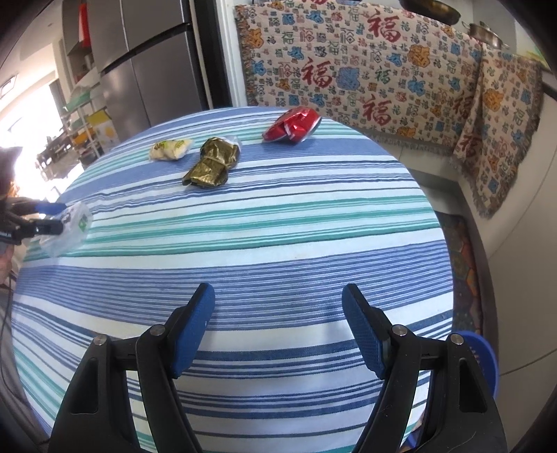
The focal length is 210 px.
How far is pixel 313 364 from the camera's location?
0.119m

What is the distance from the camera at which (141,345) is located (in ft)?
0.205

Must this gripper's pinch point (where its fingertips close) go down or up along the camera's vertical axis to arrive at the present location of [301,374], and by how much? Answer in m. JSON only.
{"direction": "down", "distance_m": 0.054}

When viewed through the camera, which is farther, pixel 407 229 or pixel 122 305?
pixel 407 229

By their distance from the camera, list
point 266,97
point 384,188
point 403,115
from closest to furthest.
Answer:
point 384,188, point 403,115, point 266,97

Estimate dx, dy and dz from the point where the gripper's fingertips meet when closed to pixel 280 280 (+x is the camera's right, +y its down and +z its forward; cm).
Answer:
(0.2, 0.1, 3.2)

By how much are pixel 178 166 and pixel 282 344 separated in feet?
0.886

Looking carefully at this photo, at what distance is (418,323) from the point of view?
0.126 m

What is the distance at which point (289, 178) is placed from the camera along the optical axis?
9.42 inches

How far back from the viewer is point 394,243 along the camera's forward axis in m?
0.174

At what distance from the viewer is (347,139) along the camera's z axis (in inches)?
11.86

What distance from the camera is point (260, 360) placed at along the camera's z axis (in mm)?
123

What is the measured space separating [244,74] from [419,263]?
94.4cm

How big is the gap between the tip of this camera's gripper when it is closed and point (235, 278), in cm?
4.7

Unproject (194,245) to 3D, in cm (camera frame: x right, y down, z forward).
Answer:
(-7.4, 1.2, 18.7)

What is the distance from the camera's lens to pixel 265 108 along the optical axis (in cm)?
41.6

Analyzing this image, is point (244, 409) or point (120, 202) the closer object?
point (244, 409)

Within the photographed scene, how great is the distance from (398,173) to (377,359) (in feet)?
0.810

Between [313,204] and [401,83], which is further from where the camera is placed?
[401,83]

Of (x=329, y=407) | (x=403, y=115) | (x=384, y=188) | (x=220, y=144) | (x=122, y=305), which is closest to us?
(x=329, y=407)

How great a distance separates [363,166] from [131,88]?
4.386 ft

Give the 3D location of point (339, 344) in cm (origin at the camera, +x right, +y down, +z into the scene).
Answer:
(4.3, 7.6, 12.6)

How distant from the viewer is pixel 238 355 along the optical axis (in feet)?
0.411

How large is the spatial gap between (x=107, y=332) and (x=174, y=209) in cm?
14.9

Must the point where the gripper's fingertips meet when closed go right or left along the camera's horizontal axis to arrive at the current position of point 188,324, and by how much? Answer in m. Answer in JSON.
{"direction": "left", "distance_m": 0.040}

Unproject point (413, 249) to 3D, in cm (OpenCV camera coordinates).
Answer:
(12.5, 1.6, 16.8)

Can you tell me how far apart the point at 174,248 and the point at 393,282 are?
0.632ft
